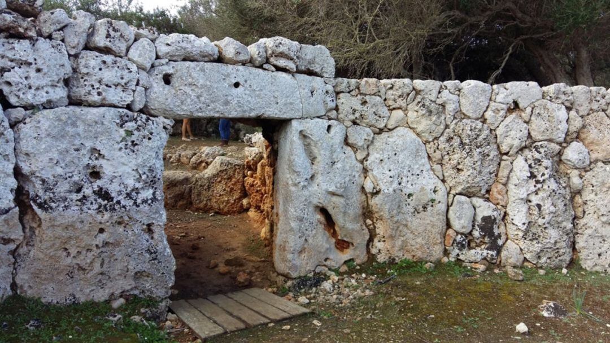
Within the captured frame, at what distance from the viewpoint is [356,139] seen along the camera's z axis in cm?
502

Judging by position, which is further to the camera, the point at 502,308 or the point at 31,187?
the point at 502,308

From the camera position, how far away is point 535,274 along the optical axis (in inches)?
191

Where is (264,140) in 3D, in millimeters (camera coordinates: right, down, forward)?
(-511, -397, 6133)

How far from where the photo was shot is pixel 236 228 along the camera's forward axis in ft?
22.4

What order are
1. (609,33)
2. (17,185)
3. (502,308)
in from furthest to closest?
(609,33) → (502,308) → (17,185)

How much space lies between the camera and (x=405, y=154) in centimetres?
508

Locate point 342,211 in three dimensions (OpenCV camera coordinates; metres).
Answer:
(0.38, 0.41, 4.94)

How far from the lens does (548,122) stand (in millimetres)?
5004

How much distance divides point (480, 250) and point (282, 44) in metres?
2.93

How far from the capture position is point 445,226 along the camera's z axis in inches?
201

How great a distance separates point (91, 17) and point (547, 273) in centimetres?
477

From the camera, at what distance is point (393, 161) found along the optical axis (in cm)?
506

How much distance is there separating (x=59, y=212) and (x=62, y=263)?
39cm

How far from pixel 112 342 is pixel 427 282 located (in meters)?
2.83

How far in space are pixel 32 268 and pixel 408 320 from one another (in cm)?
293

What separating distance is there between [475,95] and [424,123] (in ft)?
1.97

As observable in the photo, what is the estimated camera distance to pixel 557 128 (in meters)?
5.00

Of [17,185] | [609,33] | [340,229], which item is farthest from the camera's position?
[609,33]

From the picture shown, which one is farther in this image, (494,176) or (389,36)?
(389,36)

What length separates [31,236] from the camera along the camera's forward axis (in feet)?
11.7

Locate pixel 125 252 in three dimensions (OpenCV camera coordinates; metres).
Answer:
(-1.43, 0.64, 3.85)

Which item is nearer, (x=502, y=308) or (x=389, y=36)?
(x=502, y=308)
